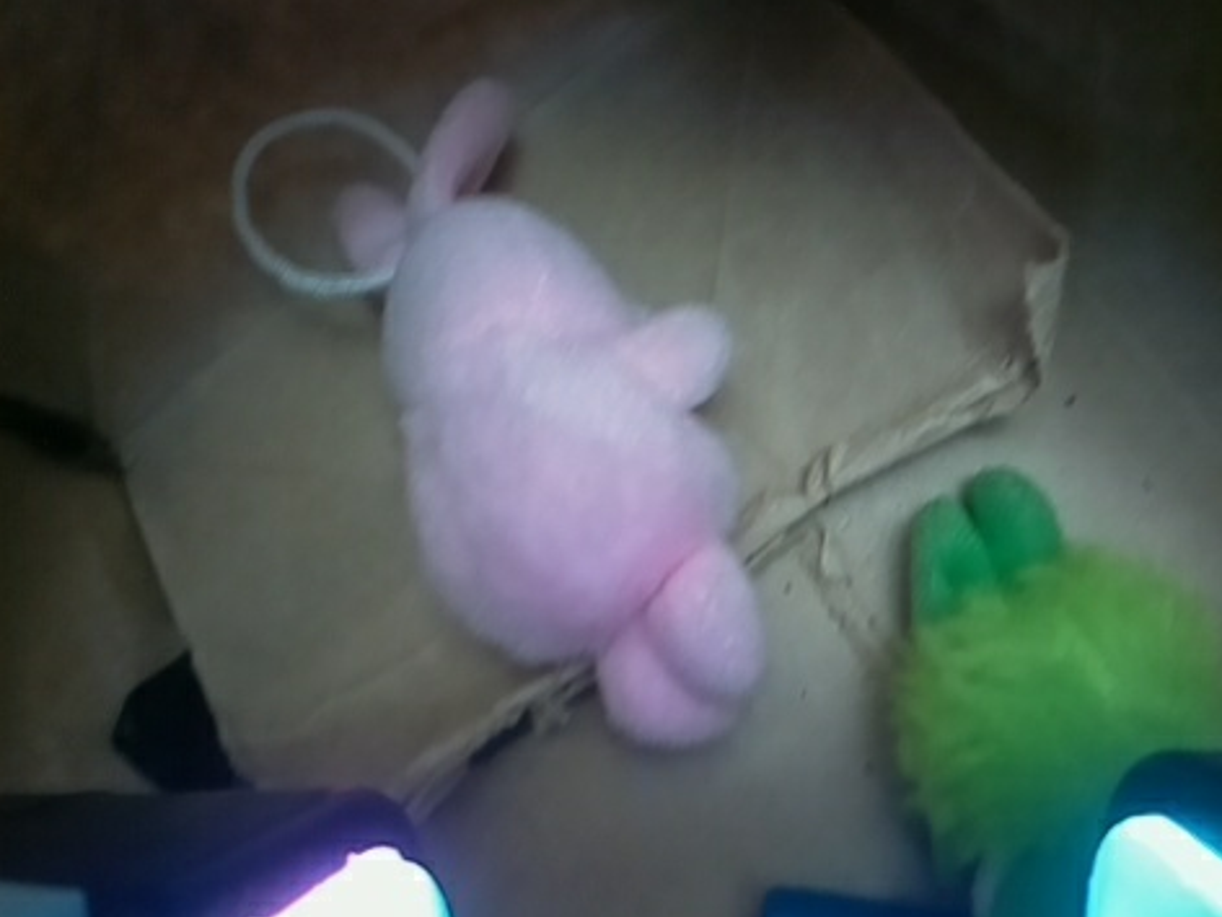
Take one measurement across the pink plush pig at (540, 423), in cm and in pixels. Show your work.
Real span ≈ 4.1 cm
Edge pixels: (408, 458), (721, 376)
Span in the image = √((721 − 408)² + (458 − 376)²) = 324 px
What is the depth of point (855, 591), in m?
0.126
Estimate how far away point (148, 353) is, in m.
0.138
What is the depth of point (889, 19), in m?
0.131
